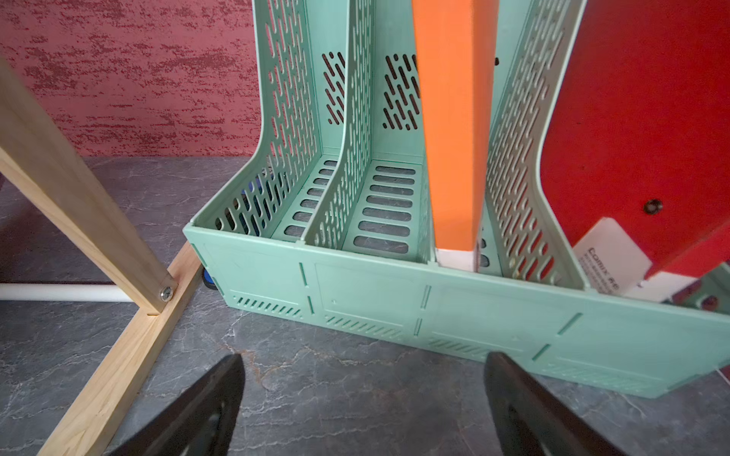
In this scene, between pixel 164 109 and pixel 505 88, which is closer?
pixel 505 88

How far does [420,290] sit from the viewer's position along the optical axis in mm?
156

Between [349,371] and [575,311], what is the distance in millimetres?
147

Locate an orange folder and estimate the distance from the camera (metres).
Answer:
(454,137), 0.104 metres

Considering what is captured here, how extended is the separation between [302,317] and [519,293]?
0.516 ft

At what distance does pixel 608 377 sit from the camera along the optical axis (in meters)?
0.17

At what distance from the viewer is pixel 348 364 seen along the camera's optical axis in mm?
193

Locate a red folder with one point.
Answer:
(640,119)

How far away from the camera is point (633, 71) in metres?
0.16

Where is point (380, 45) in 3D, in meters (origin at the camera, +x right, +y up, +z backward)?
(0.023, 0.192, -0.295)

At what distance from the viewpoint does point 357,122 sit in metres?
0.26

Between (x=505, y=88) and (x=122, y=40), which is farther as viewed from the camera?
(x=122, y=40)

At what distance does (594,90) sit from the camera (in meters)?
0.19

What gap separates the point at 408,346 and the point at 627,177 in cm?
17.4

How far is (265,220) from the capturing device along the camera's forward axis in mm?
267

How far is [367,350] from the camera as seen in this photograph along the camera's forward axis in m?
0.20

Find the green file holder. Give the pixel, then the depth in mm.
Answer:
(355, 284), 165 mm

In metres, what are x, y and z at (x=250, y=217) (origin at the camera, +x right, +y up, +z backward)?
(-0.104, 0.006, -0.241)

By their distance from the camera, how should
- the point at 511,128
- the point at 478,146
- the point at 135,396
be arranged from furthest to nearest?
the point at 511,128 > the point at 135,396 > the point at 478,146

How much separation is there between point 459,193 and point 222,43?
15.66 inches
